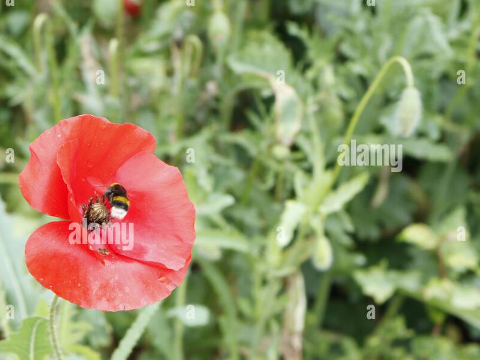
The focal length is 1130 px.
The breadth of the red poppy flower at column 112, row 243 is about 8 cm.
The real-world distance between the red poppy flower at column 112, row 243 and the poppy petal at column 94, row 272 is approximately 2 cm.
